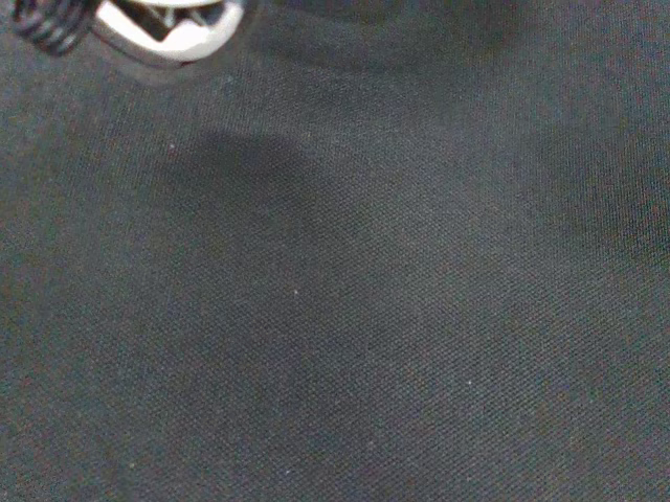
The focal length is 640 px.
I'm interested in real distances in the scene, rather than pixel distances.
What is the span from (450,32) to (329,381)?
91mm

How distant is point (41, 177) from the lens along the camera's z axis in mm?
132

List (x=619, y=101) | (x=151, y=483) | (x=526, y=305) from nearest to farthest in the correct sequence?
(x=151, y=483), (x=526, y=305), (x=619, y=101)

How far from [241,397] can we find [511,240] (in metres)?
0.066

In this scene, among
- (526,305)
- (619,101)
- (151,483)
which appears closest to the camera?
(151,483)

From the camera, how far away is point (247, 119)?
0.469 feet

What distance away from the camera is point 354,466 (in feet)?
0.390

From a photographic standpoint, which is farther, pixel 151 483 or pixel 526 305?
pixel 526 305

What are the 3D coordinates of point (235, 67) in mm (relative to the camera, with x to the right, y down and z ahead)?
(-24, -43, 148)

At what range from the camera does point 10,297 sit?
12.3 centimetres

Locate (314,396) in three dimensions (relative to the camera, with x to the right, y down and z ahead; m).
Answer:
(-0.004, 0.028, 0.123)

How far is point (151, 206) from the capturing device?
5.23 inches

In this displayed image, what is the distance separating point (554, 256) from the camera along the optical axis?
14.0 cm

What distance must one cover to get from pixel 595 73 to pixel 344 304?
8.8 cm

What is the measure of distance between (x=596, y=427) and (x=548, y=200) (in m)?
0.050

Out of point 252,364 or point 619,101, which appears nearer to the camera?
point 252,364

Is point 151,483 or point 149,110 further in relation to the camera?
point 149,110

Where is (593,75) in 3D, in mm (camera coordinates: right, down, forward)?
(63, -44, 159)

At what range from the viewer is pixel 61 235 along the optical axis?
128mm

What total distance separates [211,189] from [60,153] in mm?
32

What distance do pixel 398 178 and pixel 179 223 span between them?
4.8 centimetres

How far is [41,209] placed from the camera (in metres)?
0.130

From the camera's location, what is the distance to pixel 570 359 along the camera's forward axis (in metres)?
0.132
